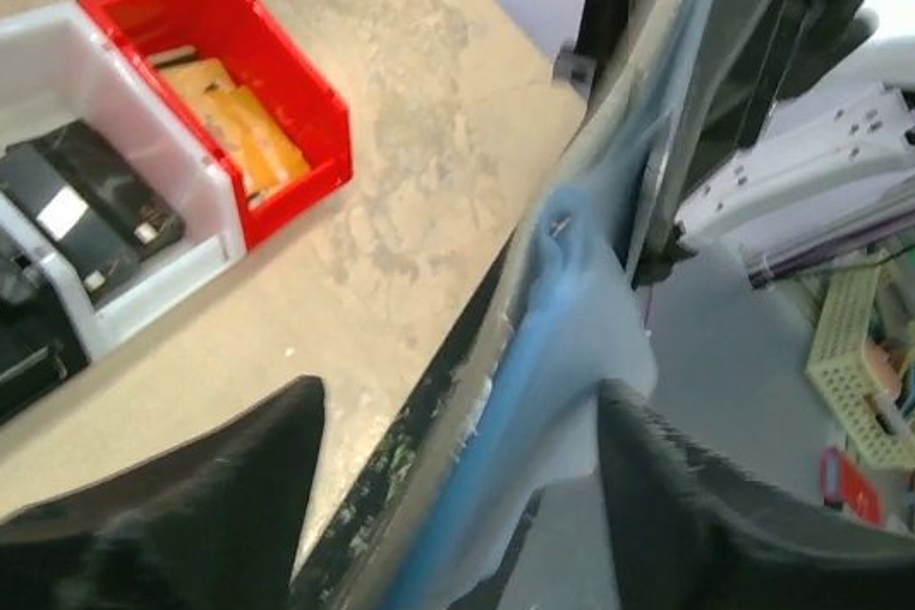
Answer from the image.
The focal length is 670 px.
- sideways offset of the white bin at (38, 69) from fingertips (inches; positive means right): -11.0
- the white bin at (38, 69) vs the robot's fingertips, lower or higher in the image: higher
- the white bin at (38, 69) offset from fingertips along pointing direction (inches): 11.7
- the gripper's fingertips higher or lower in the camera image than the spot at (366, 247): lower
